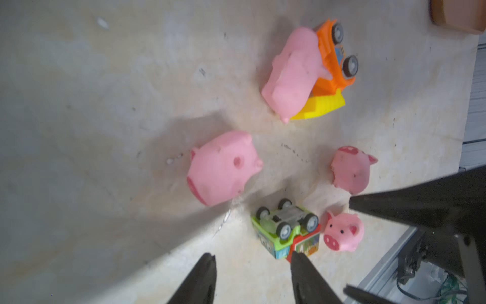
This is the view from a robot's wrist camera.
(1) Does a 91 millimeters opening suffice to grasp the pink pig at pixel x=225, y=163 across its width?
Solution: yes
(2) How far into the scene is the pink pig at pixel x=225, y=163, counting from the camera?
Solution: It's 85 millimeters away.
